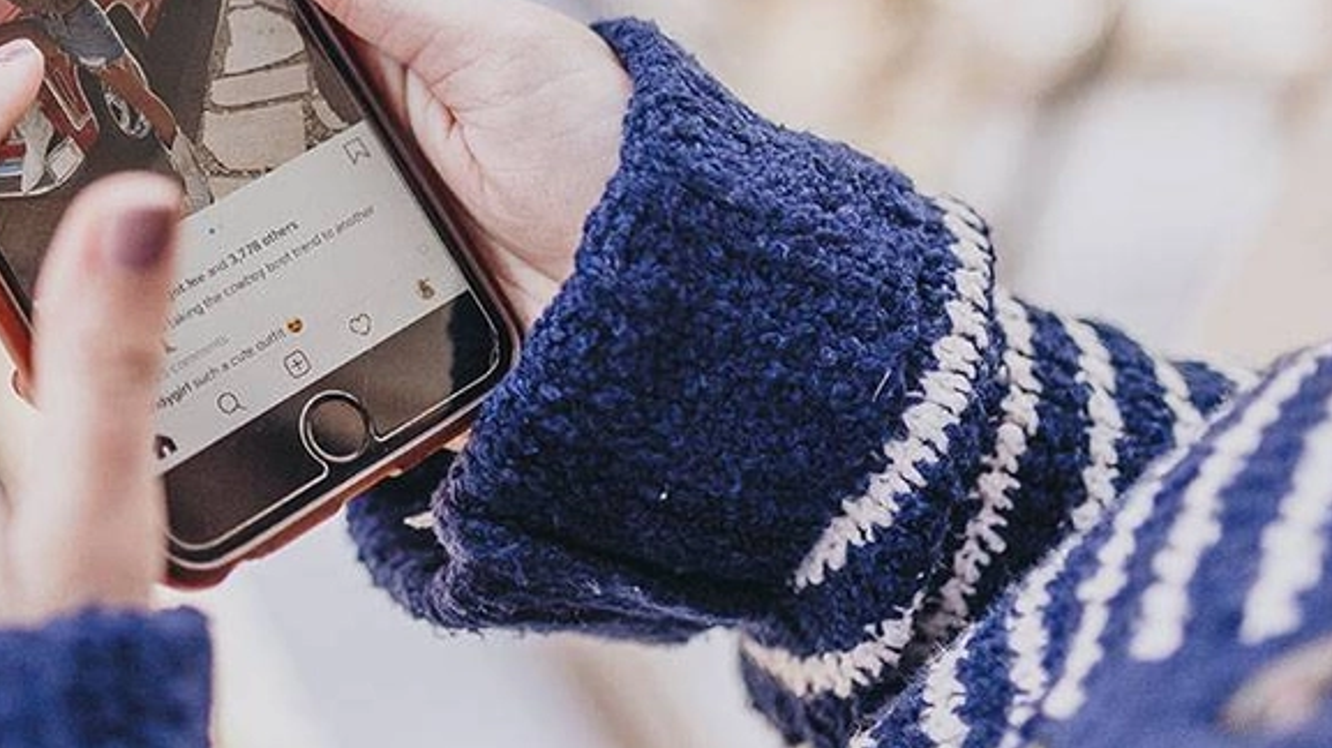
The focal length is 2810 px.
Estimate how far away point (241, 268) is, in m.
0.421
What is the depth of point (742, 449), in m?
0.386
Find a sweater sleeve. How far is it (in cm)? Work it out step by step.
Position in the image: (772, 416)
Opposite edges: (356, 499), (1222, 375)
Span in the image = √((1222 − 356)² + (499 − 375)²) = 875 px
Physical span ≈ 12.1 cm
Depth = focal length × physical span ÷ span in the image = 2810 × 12.1 ÷ 875 = 38.9 cm
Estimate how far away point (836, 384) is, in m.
0.382
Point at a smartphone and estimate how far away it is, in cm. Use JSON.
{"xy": [141, 42], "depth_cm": 42.0}
